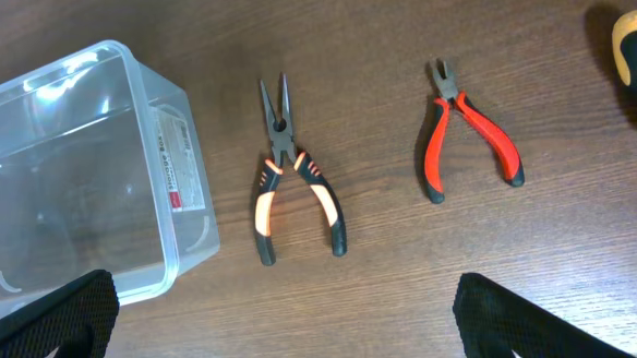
Q1. If the arm must grab whichever item is horizontally nearer the left edge of the image, which does it take, the black-and-yellow screwdriver at pixel (626, 67) or the red-handled pliers at pixel (485, 127)?
(1) the red-handled pliers
(2) the black-and-yellow screwdriver
A1. (1) the red-handled pliers

Q2. A gripper sweeps horizontally across the image from the left edge to the right edge. Which does it pass first, the black-and-yellow screwdriver at pixel (626, 67) or the red-handled pliers at pixel (485, 127)?
(1) the red-handled pliers
(2) the black-and-yellow screwdriver
A2. (1) the red-handled pliers

